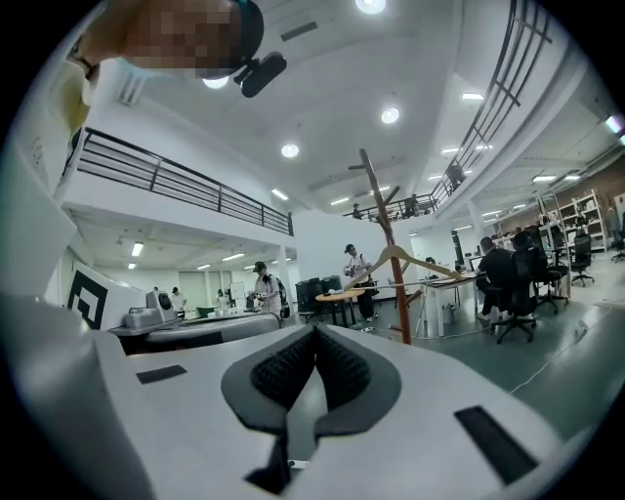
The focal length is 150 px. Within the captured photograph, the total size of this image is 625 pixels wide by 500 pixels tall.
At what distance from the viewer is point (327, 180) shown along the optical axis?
25.023 ft

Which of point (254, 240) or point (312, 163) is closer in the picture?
point (254, 240)

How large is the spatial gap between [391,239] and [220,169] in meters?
4.876

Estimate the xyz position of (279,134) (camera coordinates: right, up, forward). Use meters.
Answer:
(-1.321, 4.266, 4.490)

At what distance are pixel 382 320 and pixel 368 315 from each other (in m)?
0.329

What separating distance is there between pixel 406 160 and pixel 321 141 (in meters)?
4.446

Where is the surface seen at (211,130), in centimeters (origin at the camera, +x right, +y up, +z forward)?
(-315.7, 364.8, 315.0)

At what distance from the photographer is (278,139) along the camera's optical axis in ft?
15.436

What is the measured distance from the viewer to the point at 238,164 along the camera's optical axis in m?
4.328

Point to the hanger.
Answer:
[412,263]

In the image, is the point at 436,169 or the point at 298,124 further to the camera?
the point at 436,169

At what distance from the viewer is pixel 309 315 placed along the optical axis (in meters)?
4.440

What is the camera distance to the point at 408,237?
4.416 meters

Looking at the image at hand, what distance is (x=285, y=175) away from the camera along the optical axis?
6571 mm

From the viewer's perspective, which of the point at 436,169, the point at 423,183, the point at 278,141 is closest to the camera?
the point at 278,141

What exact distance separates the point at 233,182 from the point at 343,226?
3.956 m

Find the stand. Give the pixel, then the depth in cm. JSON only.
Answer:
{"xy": [388, 257], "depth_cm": 53.1}

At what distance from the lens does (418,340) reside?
1788 mm

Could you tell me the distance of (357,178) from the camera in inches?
300.69
